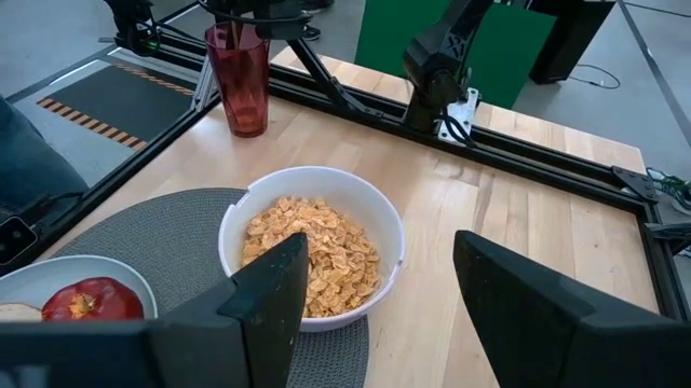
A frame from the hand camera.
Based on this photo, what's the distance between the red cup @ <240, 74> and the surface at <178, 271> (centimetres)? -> 27.9 centimetres
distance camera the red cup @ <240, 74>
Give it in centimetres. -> 49.8 centimetres
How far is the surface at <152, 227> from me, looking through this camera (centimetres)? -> 44.3 centimetres
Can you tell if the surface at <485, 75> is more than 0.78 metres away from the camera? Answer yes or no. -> yes
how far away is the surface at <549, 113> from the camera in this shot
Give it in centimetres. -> 237.6 centimetres
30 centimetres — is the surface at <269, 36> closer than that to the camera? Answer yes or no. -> no
